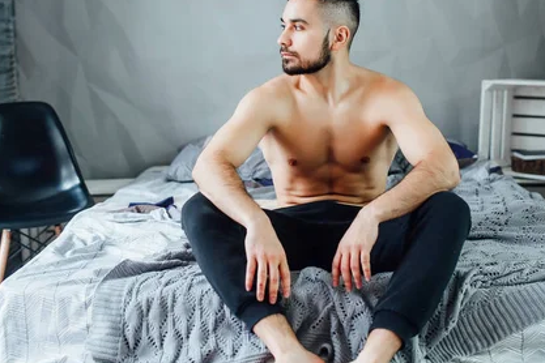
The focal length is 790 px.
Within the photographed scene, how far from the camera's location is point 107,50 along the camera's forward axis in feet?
13.1

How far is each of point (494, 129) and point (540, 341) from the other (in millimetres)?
2145

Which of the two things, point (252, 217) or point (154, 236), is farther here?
point (154, 236)

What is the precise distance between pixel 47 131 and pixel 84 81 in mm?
748

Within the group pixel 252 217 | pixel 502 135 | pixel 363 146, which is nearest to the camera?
pixel 252 217

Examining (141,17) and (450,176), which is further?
(141,17)

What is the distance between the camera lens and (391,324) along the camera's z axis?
5.55 feet

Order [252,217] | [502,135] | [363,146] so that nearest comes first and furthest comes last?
1. [252,217]
2. [363,146]
3. [502,135]

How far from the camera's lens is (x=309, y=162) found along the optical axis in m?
2.26

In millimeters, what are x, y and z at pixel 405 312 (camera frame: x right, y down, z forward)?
(286, 281, 1695)

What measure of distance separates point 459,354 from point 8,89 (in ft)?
8.58

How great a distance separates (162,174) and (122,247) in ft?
4.27

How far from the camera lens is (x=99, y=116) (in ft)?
13.2

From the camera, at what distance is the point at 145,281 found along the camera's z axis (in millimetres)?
1976

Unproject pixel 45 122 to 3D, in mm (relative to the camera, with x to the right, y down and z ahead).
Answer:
(-947, -248, 3323)

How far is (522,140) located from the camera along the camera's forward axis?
388cm

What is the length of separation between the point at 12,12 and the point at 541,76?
263 cm

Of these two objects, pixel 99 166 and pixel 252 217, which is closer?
pixel 252 217

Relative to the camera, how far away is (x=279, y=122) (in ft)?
7.29

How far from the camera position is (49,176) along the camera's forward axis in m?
3.29

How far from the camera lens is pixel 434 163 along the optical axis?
2008mm

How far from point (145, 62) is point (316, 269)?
2284 mm

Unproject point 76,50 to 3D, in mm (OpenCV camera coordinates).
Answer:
(-982, -658, 3987)
